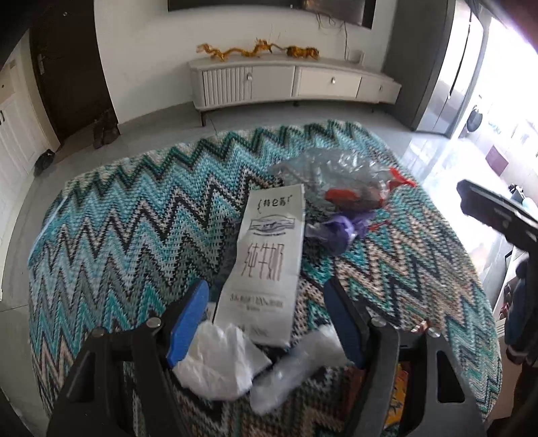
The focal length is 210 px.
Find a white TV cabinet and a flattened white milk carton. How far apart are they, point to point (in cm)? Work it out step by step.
White TV cabinet: at (289, 81), depth ~ 110.6 cm
Flattened white milk carton: at (265, 266), depth ~ 14.6 cm
Gap across the image ~ 99.5 cm
Depth gap = 110.6 - 14.6 = 96.0 cm
Total distance = sqrt(gap across the image**2 + depth gap**2) = sqrt(99.5**2 + 96.0**2) = 138.3 cm
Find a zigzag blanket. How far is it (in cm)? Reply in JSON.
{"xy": [117, 235], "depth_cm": 18.3}
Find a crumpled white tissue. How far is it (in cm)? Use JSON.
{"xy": [218, 360], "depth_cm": 10.7}
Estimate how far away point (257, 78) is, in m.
1.02
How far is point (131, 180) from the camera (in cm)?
22.8
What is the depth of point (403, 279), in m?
0.17
